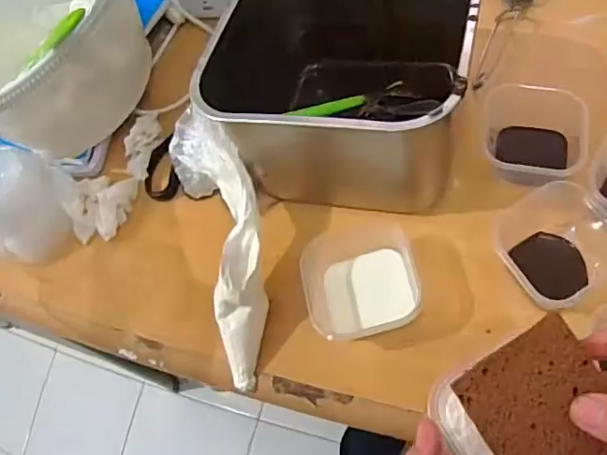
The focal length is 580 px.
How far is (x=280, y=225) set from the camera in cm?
45.5

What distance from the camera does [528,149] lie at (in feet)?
1.393

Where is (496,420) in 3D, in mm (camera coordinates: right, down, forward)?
(82, 82, 226)

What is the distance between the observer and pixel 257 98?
1.634 feet

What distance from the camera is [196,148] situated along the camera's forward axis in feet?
1.414

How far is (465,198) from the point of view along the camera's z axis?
0.426 m

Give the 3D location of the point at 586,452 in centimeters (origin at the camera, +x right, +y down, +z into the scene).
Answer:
(11.8, 9.4, 20.7)

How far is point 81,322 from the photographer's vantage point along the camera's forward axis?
472 millimetres

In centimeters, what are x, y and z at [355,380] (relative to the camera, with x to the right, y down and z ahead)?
(3.5, 10.6, 38.9)

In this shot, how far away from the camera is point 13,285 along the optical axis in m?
0.517

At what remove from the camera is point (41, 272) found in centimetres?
51.3

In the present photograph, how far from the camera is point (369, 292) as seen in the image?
1.334 ft
